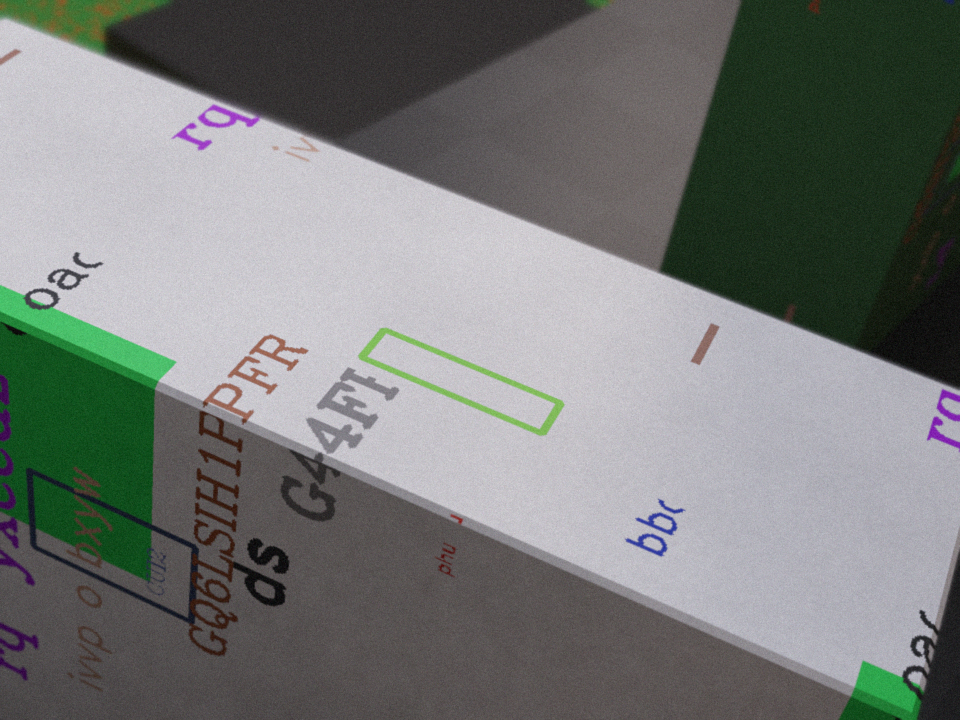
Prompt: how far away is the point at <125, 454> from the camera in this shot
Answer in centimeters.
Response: 19.4 centimeters

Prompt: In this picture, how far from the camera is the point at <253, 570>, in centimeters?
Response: 19.7 centimeters

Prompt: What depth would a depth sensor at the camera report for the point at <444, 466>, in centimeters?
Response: 18.1 centimeters

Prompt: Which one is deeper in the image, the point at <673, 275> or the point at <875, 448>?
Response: The point at <673, 275>

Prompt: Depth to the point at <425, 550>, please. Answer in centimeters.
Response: 18.1 centimeters

